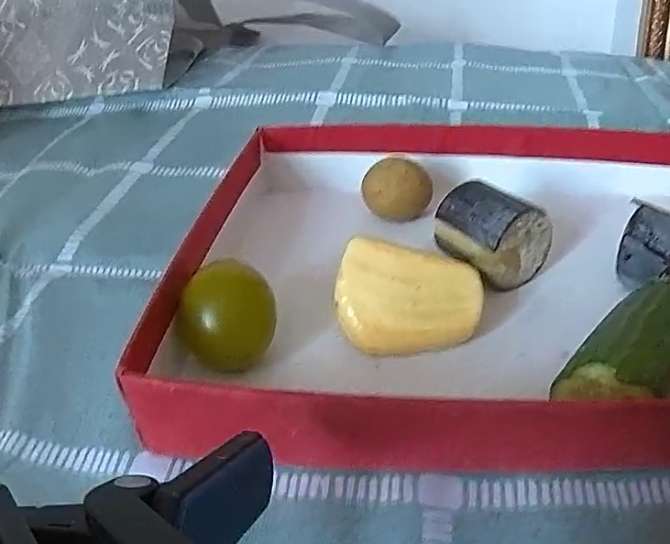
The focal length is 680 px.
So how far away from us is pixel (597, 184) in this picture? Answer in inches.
I'd say 12.8 in.
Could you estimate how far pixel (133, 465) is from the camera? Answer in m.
About 0.204 m.
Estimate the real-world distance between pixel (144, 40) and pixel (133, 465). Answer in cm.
Roughly 37.3 cm.
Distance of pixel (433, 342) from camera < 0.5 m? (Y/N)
Y
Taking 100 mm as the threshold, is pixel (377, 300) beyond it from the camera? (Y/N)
Y
